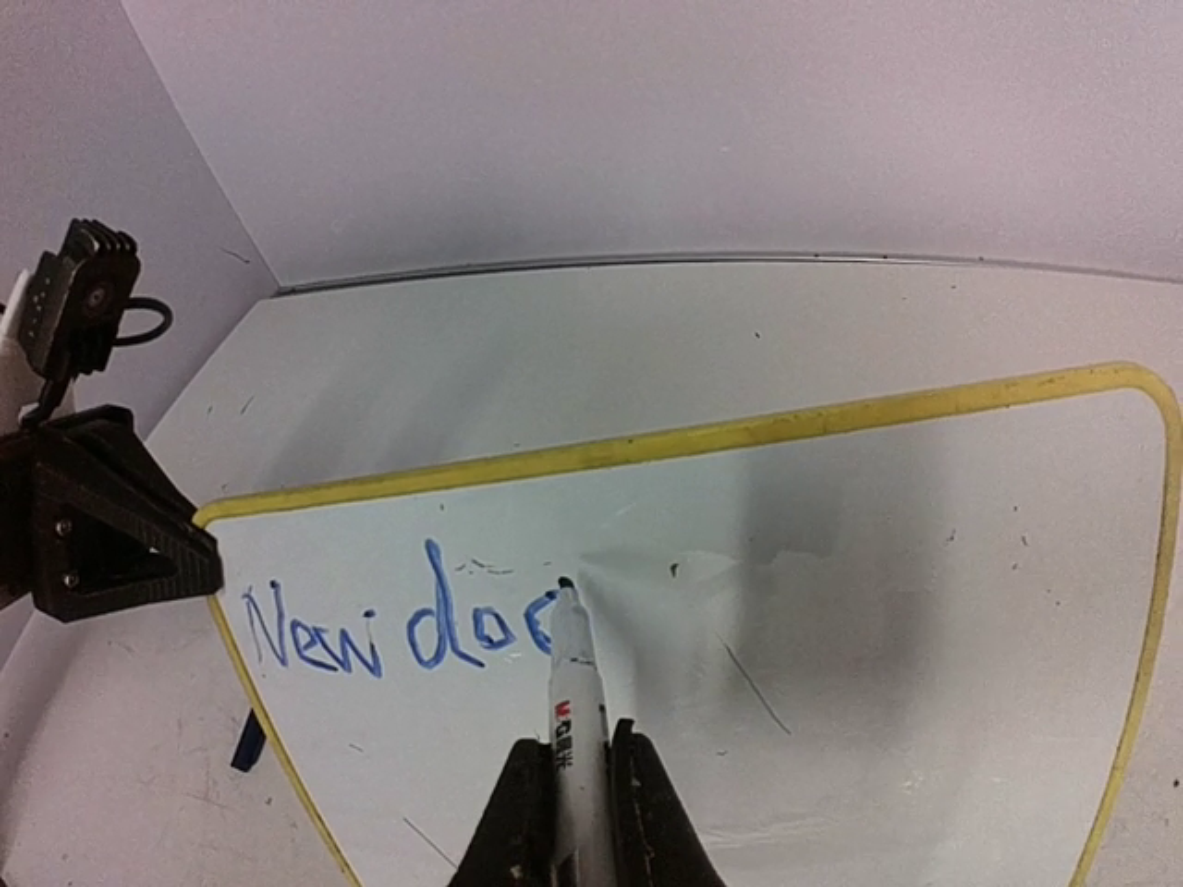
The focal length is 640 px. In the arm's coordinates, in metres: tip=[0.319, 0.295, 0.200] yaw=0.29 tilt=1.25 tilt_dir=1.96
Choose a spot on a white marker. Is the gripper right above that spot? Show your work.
White marker: pixel (585, 863)
Spot straight below the gripper: (708, 876)
Offset right in the image ≈ 0.006 m (measured in the arm's xy plane; from this camera angle, the point appears left of the landing spot)
Offset up in the image ≈ -0.018 m (measured in the arm's xy plane; from this camera angle, the point appears above the landing spot)
Image right, in the arm's axes = (cos(yaw), sin(yaw)) = (cos(0.29), sin(0.29)) = (0.958, 0.286)
Image up, in the arm's axes = (-sin(yaw), cos(yaw)) = (-0.286, 0.958)
Move = offset right * image right + offset up * image up = 0.006 * (0.958, 0.286) + (-0.018) * (-0.286, 0.958) = (0.011, -0.016) m
Target = tip + move = (0.319, 0.295) + (0.011, -0.016) = (0.330, 0.279) m
Length of the move = sqrt(0.011^2 + (-0.016)^2) = 0.019 m
Lined up (within 0.02 m)? 0.019 < 0.02, so yes
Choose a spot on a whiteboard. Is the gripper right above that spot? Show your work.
Whiteboard: pixel (873, 627)
Spot straight below the gripper: (708, 876)
Offset right in the image ≈ 0.061 m
Offset up in the image ≈ 0.039 m
Image right, in the arm's axes = (cos(yaw), sin(yaw)) = (cos(0.29), sin(0.29)) = (0.958, 0.286)
Image up, in the arm's axes = (-sin(yaw), cos(yaw)) = (-0.286, 0.958)
Move = offset right * image right + offset up * image up = 0.061 * (0.958, 0.286) + 0.039 * (-0.286, 0.958) = (0.047, 0.055) m
Target = tip + move = (0.319, 0.295) + (0.047, 0.055) = (0.366, 0.350) m
Length of the move = sqrt(0.047^2 + 0.055^2) = 0.072 m
Lined up (within 0.02 m)? 0.072 >= 0.02, so no
